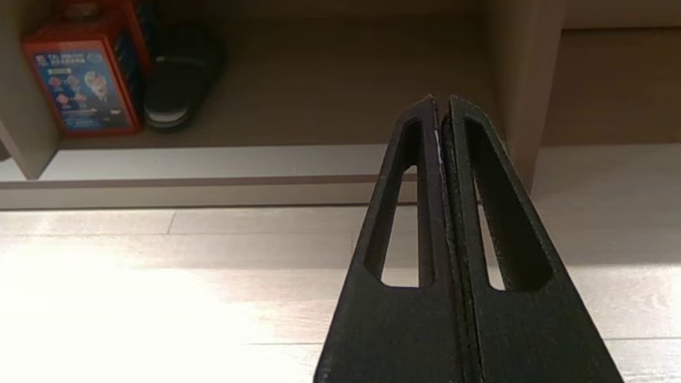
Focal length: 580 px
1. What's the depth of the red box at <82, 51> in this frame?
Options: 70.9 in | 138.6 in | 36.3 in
36.3 in
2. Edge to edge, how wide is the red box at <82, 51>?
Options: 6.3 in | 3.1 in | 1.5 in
6.3 in
